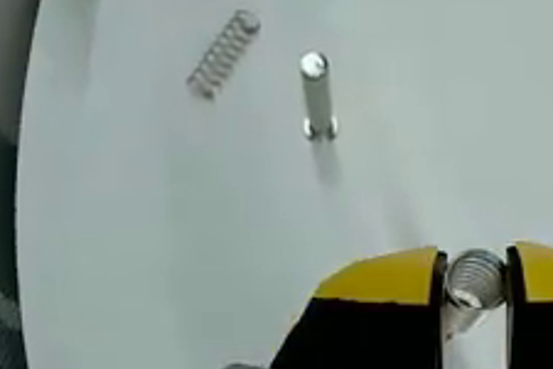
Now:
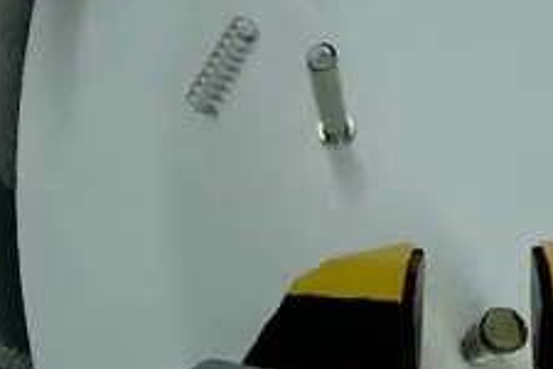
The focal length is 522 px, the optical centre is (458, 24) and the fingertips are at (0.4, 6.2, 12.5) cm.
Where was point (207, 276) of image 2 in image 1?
[193, 248]
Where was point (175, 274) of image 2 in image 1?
[164, 243]
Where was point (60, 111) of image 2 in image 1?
[69, 86]
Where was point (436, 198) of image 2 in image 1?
[409, 198]
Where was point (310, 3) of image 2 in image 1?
[313, 3]
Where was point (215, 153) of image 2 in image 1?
[210, 137]
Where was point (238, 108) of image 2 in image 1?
[234, 96]
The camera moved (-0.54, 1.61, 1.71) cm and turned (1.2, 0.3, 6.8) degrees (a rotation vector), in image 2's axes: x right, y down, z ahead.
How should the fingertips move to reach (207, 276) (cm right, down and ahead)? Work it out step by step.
Match in image 1: (193, 248)
Lens distortion: too large to triangulate
Depth ≈ 17.7 cm
Right of the camera ≈ -10.3 cm
Down from the camera ≈ 10.3 cm
Offset = (right, down, depth) − fingertips = (-10.3, 10.3, 17.7) − (0.4, 6.2, 12.5) = (-10.7, 4.1, 5.2) cm
Is that point where the fingertips would close? no
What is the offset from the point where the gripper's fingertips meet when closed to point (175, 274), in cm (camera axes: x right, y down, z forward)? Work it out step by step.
Match in image 1: (164, 243)
Lens distortion: too large to triangulate
Depth ≈ 17.4 cm
Right of the camera ≈ -11.7 cm
Down from the camera ≈ 10.3 cm
Offset = (right, down, depth) − fingertips = (-11.7, 10.3, 17.4) − (0.4, 6.2, 12.5) = (-12.1, 4.1, 4.9) cm
Is that point where the fingertips would close? no
